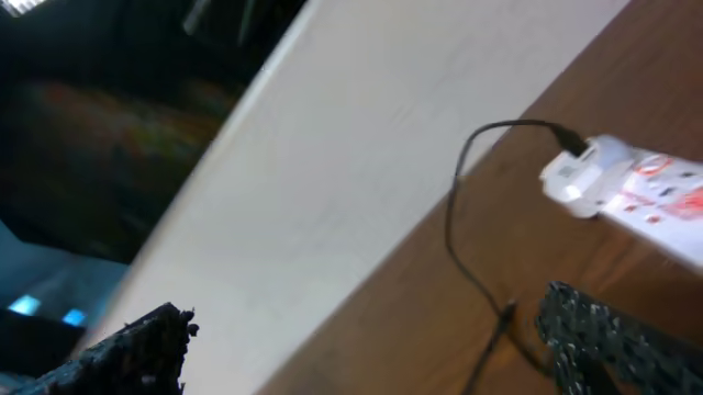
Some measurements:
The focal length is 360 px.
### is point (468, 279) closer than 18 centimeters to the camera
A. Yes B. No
B

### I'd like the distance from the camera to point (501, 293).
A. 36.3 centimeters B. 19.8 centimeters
A

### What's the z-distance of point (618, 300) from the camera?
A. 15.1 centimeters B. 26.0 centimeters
B

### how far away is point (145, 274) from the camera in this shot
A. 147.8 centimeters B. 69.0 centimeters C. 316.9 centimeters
B

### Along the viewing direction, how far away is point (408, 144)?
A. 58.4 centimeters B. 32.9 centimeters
A

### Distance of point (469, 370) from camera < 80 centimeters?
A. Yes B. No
A

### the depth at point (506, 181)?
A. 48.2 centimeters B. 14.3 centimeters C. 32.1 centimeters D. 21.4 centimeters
A

